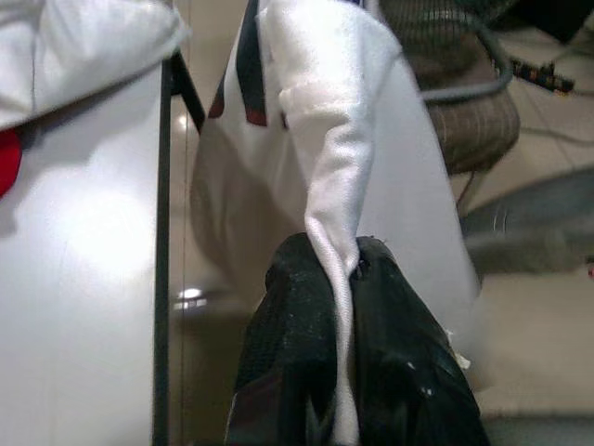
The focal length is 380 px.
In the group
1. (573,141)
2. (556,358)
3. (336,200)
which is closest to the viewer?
(336,200)

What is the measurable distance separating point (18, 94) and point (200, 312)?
75.0cm

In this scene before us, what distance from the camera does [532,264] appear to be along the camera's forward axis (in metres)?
0.401

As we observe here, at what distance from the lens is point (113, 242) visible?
0.704 ft

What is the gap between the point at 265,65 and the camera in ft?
0.468

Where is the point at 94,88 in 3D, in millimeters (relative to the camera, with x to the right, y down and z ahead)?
(-140, -97, 251)

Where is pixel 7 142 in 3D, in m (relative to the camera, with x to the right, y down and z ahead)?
(-0.191, -0.057, 0.241)

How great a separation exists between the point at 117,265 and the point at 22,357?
0.061m

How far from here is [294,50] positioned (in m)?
0.105

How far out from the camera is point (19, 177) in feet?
0.791

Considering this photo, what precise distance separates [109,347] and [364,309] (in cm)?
16.6

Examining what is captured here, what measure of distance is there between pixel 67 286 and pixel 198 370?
0.727 metres

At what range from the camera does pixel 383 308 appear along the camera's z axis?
6.5 centimetres

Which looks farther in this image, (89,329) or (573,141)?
(573,141)

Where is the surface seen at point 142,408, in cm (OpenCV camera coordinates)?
(-7.2, 8.3, 17.1)

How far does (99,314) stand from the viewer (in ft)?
0.636

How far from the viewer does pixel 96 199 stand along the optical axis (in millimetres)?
229

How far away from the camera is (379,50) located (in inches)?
4.76

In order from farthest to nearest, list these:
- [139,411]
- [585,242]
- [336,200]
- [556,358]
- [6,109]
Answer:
[556,358] → [585,242] → [6,109] → [139,411] → [336,200]

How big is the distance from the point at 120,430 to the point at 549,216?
401 mm

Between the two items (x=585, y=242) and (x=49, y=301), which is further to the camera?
(x=585, y=242)

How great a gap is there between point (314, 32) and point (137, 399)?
0.562 ft
